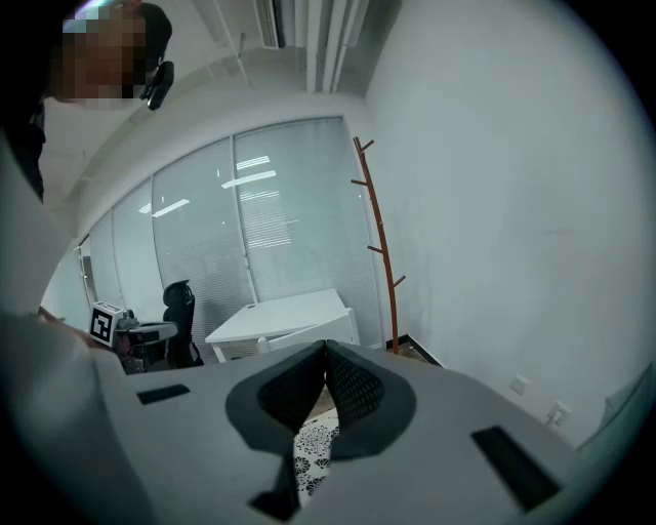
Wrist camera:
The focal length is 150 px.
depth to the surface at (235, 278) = 118 centimetres
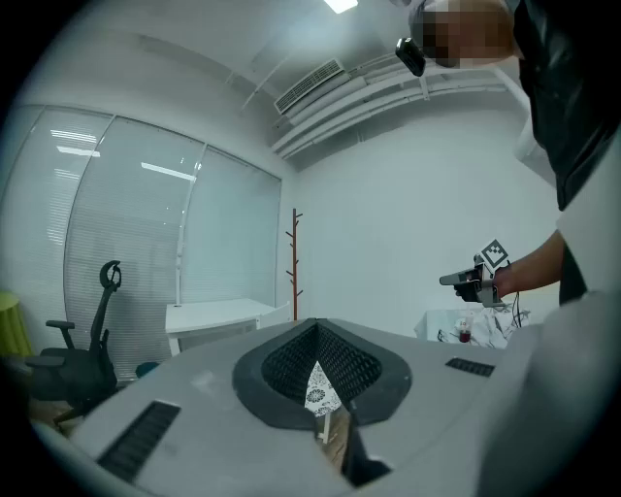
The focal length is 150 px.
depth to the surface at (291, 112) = 130 centimetres
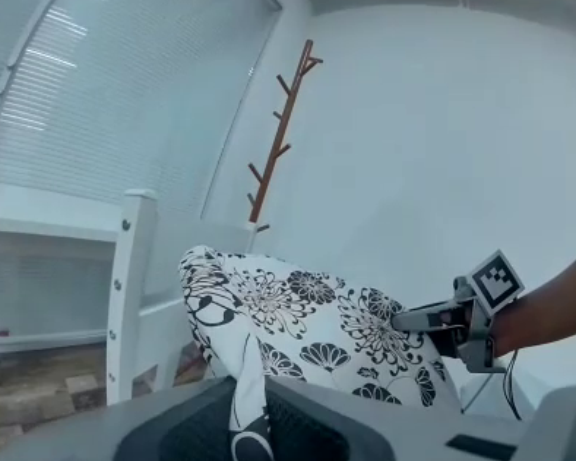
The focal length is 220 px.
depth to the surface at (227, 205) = 125 centimetres
